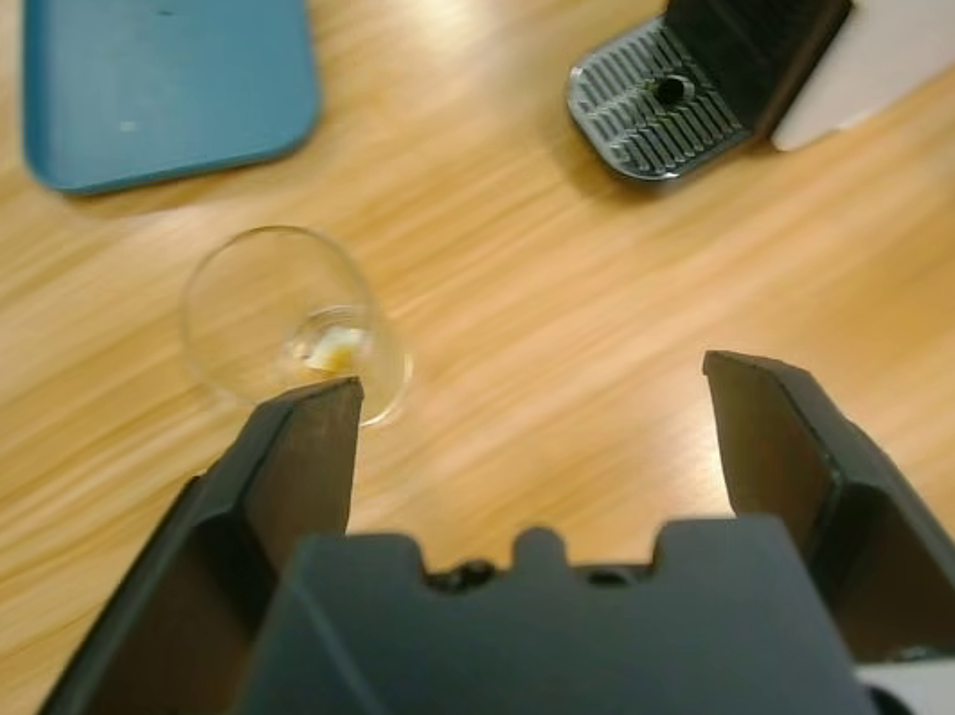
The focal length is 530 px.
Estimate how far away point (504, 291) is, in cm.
29.0
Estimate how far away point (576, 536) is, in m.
0.271
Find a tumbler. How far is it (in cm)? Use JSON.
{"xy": [294, 326], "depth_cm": 28.5}
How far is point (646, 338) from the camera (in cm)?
28.7
